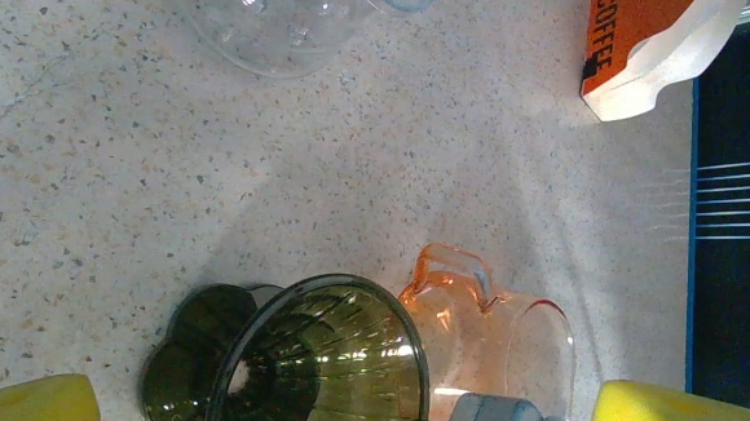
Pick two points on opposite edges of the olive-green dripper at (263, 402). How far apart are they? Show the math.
True size ~ 12.3 cm
Edge pixels: (142, 402), (427, 402)
Apparent size = 427 - 142 = 285 px
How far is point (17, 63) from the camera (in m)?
0.200
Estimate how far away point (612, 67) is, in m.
0.490
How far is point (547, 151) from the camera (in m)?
0.466
